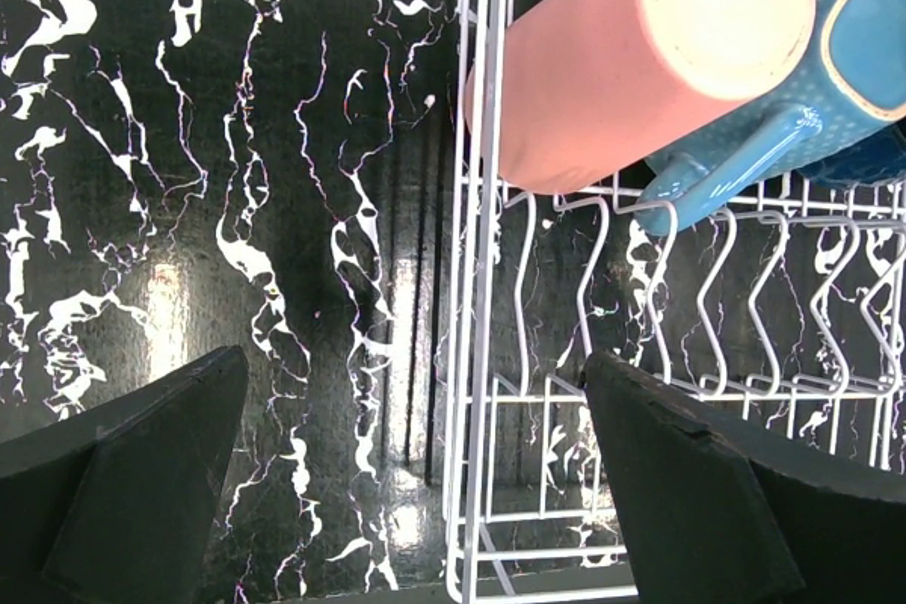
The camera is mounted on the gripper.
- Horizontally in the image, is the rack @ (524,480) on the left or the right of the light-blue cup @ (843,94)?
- Left.
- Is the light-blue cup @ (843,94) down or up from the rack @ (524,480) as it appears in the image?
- Up.
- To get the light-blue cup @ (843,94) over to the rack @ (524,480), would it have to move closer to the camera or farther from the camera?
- Farther.
